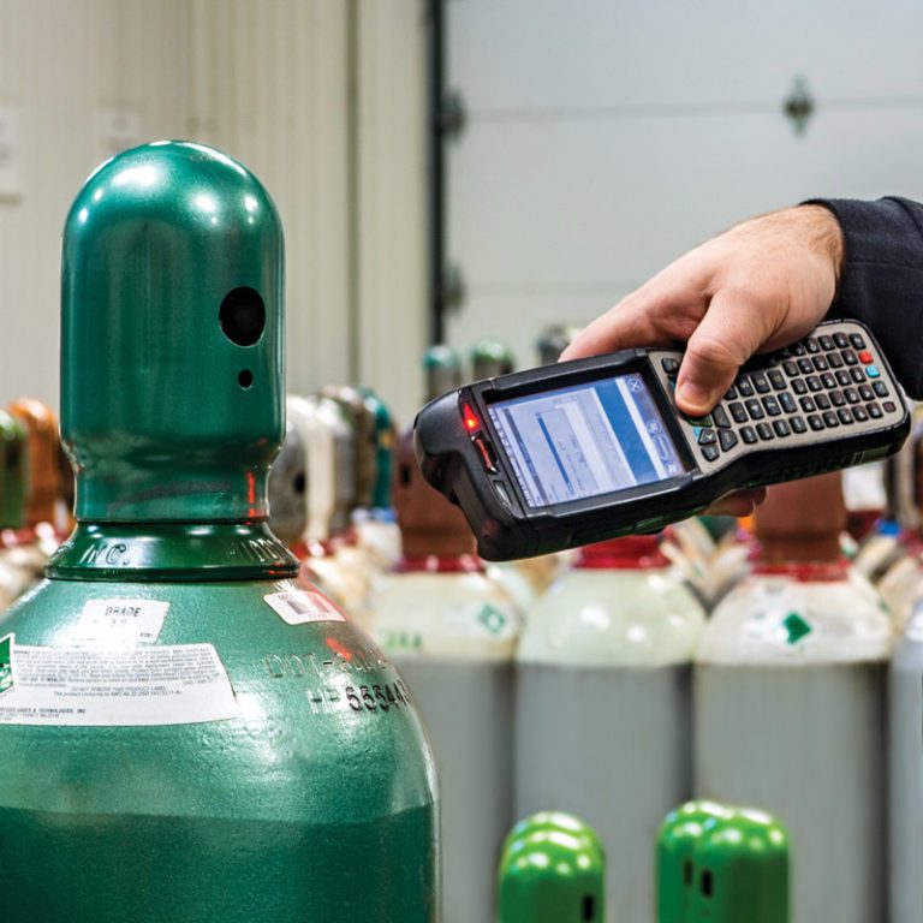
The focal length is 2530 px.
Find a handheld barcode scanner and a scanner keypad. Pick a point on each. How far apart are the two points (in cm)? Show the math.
Handheld barcode scanner: at (645, 444), depth: about 112.2 cm
Scanner keypad: at (796, 393), depth: about 114.4 cm
Gap across the image: about 7.3 cm
Depth gap = 114.4 - 112.2 = 2.2 cm
Total distance = sqrt(gap across the image^2 + depth gap^2) = sqrt(7.3^2 + 2.2^2) = 7.6 cm
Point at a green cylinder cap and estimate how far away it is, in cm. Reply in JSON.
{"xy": [173, 337], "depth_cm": 99.8}
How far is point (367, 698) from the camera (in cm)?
101.3
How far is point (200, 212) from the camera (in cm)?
100.0
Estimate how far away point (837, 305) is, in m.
1.23
